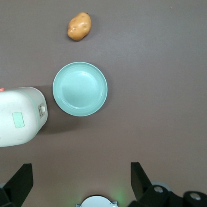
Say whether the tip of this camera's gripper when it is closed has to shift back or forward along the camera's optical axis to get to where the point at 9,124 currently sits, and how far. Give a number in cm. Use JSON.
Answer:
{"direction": "forward", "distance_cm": 29.3}

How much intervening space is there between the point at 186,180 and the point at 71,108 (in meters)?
0.578

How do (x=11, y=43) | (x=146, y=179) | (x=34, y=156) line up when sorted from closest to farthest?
1. (x=146, y=179)
2. (x=11, y=43)
3. (x=34, y=156)

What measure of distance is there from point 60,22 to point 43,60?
0.150m

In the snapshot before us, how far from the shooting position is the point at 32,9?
1.833ft

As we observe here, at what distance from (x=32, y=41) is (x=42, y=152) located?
1.415 feet

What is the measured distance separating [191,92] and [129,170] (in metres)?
0.399

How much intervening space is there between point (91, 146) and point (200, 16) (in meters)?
0.618

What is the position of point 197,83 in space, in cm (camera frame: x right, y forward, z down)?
(35.3, 64.1, -7.7)

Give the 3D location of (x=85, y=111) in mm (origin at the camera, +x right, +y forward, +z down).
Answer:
(-68, 624, 32)

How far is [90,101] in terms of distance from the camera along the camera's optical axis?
627 mm

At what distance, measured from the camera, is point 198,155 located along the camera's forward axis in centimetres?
70.2

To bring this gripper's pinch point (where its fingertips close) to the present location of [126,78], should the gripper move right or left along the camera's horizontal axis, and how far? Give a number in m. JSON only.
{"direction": "right", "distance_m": 0.102}

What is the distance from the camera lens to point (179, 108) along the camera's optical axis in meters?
0.658

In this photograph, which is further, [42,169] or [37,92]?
[42,169]

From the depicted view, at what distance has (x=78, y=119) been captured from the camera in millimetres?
645

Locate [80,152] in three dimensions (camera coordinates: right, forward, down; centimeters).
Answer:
(-9.3, 67.4, 20.0)

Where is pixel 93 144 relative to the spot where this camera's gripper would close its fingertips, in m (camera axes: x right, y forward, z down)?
(-0.023, 0.516, 0.114)

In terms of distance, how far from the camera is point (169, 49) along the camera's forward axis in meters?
0.611

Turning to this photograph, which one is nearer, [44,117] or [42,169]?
[44,117]

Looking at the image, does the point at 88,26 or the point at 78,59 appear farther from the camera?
the point at 78,59

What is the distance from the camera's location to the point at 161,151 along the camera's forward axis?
2.265 feet

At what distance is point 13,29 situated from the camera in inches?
22.35

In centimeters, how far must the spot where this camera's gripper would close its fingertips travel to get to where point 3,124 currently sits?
39.1

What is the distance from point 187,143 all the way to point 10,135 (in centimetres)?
65.1

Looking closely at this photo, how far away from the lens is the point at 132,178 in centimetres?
13.4

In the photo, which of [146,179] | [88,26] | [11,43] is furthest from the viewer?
[11,43]
